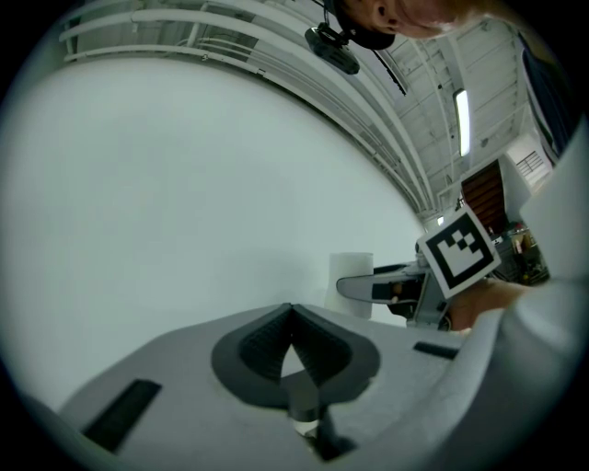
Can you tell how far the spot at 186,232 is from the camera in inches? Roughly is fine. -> 7 inches
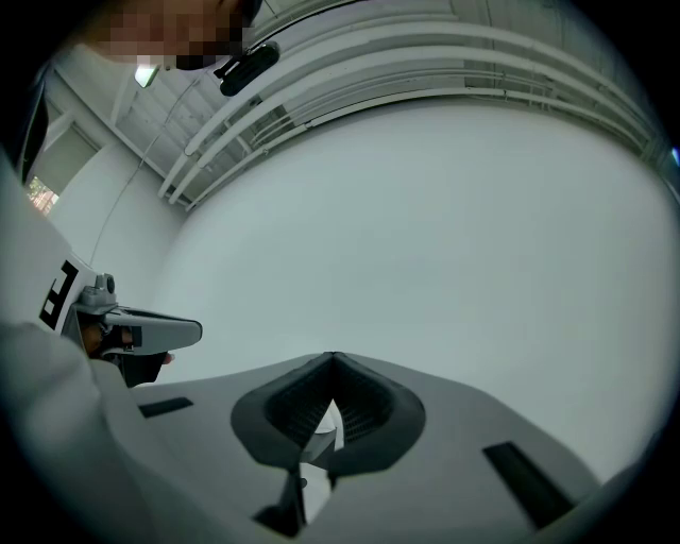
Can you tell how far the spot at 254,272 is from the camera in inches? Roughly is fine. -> 17 inches
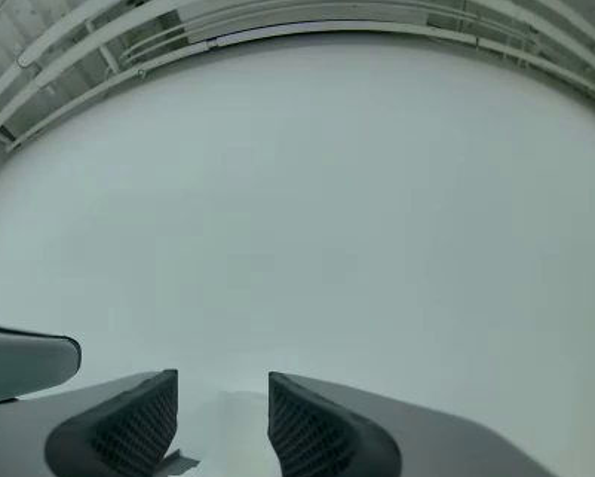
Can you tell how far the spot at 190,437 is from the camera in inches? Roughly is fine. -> 8 inches
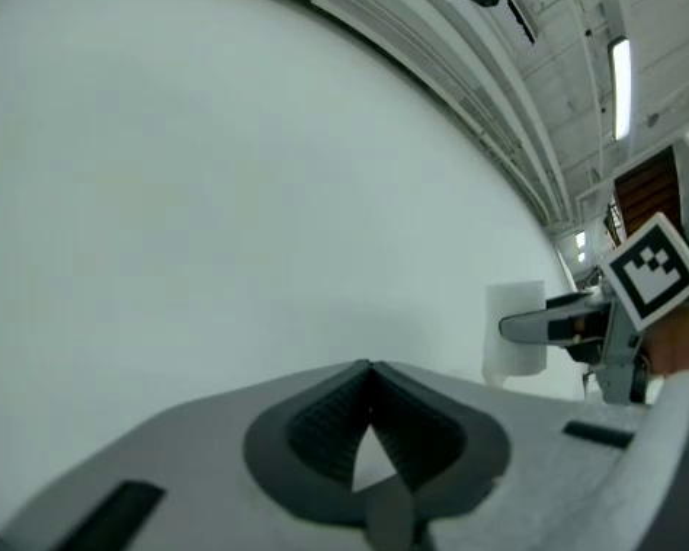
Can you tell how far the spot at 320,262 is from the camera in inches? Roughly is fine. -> 10 inches
